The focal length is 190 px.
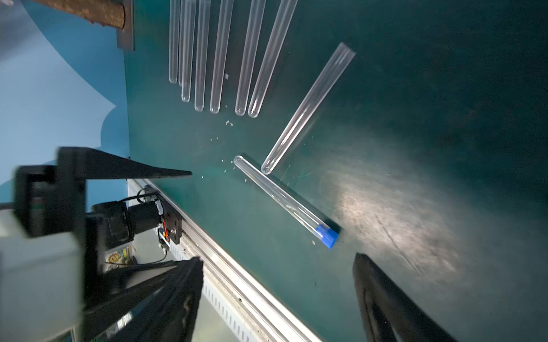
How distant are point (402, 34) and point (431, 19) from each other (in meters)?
0.017

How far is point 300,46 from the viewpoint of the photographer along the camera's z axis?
19.5 cm

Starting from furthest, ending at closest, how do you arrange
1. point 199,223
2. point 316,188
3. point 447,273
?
1. point 199,223
2. point 316,188
3. point 447,273

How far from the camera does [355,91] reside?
0.545 feet

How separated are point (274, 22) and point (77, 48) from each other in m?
0.595

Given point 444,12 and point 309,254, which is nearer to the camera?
point 444,12

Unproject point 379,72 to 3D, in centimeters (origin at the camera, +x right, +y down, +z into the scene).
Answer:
(8.4, -6.5, 15.4)

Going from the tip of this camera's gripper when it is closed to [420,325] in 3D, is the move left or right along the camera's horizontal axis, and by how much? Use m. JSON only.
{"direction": "right", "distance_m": 0.044}

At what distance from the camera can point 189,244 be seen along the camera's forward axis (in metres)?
0.405

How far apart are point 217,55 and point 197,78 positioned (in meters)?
0.061

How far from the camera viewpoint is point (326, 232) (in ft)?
0.638

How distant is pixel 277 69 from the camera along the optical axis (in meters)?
0.215

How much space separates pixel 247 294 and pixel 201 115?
0.276 metres

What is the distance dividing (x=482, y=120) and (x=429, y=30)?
0.066 metres

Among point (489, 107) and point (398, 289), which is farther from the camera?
point (489, 107)

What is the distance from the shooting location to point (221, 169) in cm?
30.3

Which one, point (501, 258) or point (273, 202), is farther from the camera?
point (273, 202)

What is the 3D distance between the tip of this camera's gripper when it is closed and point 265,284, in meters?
0.204

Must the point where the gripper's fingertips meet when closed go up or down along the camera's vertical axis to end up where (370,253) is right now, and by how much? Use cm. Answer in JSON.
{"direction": "down", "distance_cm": 2.8}

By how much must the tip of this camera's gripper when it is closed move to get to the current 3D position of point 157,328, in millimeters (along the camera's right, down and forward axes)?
(-41, 4, -29)

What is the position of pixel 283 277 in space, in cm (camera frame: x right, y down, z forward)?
(1.2, 13.9, 24.3)

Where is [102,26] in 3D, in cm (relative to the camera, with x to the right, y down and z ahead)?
(-46.1, -33.1, 51.2)

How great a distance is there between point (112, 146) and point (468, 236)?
2.646 ft

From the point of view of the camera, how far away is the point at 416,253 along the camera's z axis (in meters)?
0.150

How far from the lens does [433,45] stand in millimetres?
131

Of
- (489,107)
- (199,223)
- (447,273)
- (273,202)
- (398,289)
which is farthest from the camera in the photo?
(199,223)

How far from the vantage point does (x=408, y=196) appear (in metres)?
0.150
